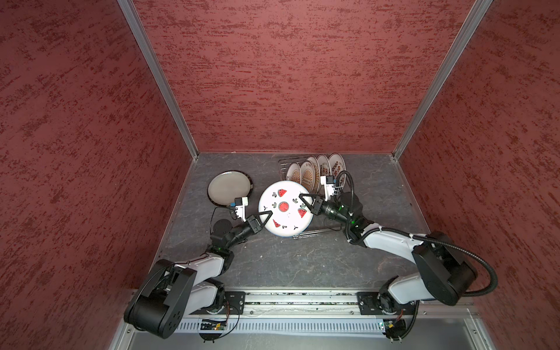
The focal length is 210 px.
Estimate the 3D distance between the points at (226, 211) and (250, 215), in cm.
30.1
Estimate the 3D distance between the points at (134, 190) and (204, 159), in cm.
47.5
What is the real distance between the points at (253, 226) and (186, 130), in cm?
72.5
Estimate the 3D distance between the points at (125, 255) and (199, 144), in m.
0.687
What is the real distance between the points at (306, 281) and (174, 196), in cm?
75.9
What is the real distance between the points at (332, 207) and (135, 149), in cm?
75.1
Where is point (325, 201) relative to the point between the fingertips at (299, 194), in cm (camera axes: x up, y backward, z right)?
-1.7, 6.0, 8.6
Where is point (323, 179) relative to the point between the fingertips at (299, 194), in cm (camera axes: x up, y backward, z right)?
5.9, 4.7, 8.3
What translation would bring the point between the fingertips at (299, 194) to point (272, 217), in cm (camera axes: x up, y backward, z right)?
-8.2, 1.1, -10.3
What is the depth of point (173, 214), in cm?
104.1
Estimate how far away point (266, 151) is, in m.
1.288
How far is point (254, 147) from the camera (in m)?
1.262
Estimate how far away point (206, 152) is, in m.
1.256
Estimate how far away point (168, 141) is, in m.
1.002
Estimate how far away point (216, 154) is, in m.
1.245
